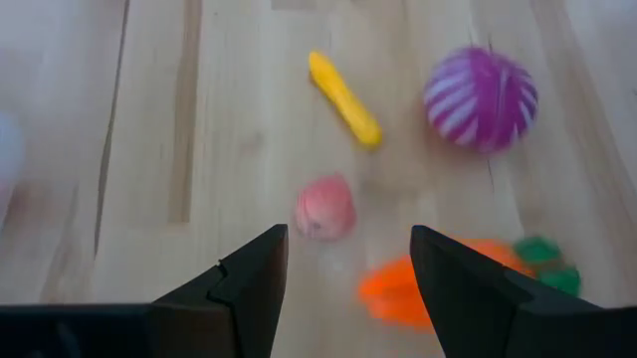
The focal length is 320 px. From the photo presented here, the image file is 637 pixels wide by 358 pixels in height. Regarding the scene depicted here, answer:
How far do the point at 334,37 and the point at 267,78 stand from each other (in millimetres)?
51

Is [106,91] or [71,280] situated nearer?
[71,280]

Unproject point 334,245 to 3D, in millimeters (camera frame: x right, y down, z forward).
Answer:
(7, 32, 162)

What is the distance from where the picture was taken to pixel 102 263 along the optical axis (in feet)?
0.498

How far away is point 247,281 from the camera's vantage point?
67 mm

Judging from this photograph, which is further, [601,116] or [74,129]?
[601,116]

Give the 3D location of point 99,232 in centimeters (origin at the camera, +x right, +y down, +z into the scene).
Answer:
(-10.8, 2.4, 15.6)

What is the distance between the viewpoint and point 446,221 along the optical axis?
0.171 meters

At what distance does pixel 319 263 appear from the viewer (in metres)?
0.159

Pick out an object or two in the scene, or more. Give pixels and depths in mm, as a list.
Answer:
- yellow-orange carrot (342, 99): 177 mm
- purple striped ball (481, 97): 150 mm

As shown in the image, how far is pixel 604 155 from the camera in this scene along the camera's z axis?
0.622 ft

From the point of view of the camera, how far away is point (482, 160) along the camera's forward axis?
0.182 m

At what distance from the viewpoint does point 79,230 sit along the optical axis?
155mm

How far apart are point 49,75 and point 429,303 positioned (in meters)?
0.222

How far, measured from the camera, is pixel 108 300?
0.484ft

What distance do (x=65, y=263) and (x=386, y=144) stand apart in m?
0.171

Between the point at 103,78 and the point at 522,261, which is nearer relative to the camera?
the point at 522,261

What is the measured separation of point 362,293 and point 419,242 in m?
0.053
